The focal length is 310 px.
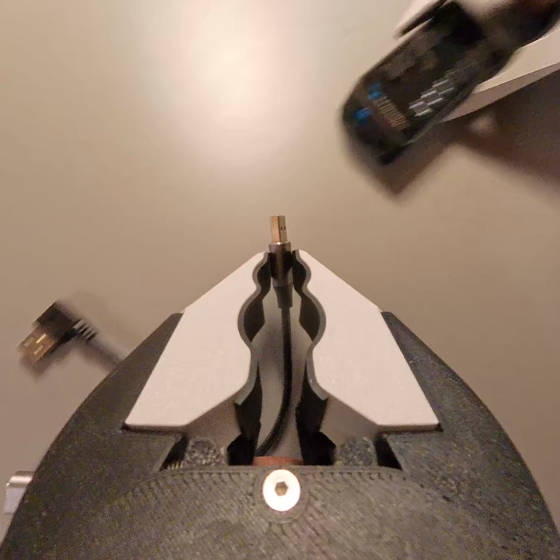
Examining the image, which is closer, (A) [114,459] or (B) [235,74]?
(A) [114,459]

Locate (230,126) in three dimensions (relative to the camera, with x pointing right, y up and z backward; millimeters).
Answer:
(-31, 94, -191)

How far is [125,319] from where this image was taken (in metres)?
0.162

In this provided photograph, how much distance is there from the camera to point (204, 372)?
0.248 feet

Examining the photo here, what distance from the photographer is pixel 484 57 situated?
19.6 cm

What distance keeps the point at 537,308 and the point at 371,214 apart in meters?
0.127

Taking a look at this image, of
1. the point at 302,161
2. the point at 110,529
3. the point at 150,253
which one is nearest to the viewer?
the point at 110,529

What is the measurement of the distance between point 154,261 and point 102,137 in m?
0.079

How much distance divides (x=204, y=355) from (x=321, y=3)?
0.257 metres

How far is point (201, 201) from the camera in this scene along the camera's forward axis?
0.589ft

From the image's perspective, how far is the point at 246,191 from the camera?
0.185 meters

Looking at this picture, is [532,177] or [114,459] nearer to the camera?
[114,459]

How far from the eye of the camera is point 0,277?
0.156 m

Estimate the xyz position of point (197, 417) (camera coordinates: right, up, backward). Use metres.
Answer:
(-0.018, -0.030, -0.065)

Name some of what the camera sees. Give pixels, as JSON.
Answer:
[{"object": "silver connector", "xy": [17, 491]}]

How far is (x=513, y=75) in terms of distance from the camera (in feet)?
0.606

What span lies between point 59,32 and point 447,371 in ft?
0.870

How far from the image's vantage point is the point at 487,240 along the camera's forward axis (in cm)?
20.4
